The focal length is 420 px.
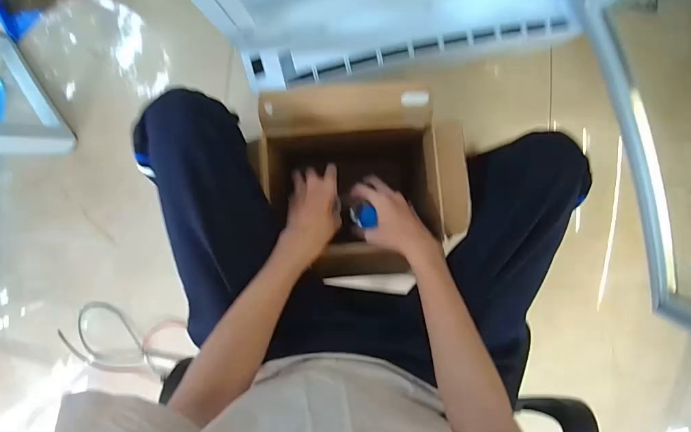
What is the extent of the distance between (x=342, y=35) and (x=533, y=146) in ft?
1.065

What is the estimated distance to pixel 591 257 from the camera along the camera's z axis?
0.945 meters

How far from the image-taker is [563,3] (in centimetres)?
59.4

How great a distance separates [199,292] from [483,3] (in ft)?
1.987

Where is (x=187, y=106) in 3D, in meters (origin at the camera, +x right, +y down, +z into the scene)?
(-0.191, -0.135, 0.473)

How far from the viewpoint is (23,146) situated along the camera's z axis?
920 mm

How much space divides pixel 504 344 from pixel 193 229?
42.5cm

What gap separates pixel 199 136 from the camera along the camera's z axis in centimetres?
46.8

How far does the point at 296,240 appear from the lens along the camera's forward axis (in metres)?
0.510

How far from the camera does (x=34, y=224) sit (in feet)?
3.106

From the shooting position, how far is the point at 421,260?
521 mm

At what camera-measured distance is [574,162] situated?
19.14 inches

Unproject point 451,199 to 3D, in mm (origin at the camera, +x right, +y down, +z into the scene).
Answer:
(145, -23, 561)

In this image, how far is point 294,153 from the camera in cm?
84.7

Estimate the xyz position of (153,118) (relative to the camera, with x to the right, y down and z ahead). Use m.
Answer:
(-0.238, -0.124, 0.474)
